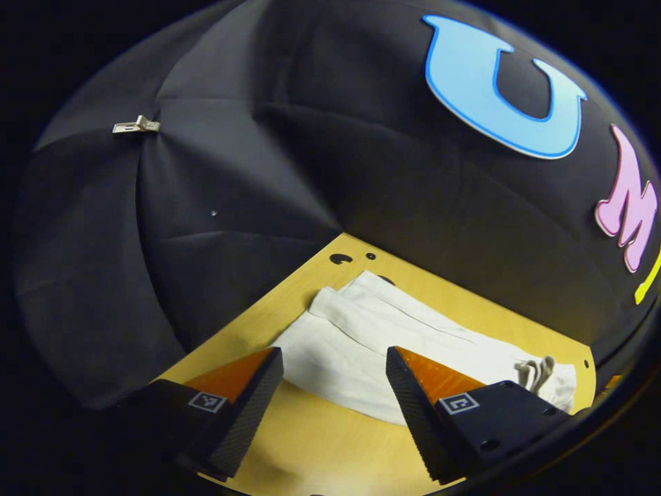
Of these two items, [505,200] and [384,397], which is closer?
[384,397]

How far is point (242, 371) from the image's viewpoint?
0.335 ft

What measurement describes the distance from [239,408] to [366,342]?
0.221 m

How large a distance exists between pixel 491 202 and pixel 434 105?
0.208 metres

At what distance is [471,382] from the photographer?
3.04 inches

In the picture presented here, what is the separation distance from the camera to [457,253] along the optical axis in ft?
1.315

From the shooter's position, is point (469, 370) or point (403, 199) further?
point (403, 199)

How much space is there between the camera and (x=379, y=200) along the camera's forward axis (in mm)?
418

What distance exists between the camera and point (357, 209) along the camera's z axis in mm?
460

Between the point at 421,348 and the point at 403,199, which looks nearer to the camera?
the point at 421,348

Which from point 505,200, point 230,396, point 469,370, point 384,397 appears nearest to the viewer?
point 230,396

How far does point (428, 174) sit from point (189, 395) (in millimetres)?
417

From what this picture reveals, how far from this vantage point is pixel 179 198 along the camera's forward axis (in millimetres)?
376

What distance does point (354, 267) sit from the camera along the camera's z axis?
0.421 m

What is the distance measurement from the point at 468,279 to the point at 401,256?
0.172 m

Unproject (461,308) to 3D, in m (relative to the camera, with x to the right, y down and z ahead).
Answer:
(0.267, 0.140, 0.376)

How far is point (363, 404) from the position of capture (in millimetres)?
178

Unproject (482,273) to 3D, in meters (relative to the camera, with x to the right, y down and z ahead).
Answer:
(0.329, 0.060, 0.394)

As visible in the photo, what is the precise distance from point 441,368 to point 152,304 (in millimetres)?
604

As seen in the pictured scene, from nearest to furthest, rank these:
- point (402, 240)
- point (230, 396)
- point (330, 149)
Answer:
point (230, 396) < point (330, 149) < point (402, 240)

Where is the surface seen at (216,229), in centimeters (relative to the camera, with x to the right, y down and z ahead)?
(-26.3, -4.9, 45.9)

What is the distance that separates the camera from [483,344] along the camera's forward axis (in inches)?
11.20

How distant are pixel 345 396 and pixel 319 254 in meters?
0.301
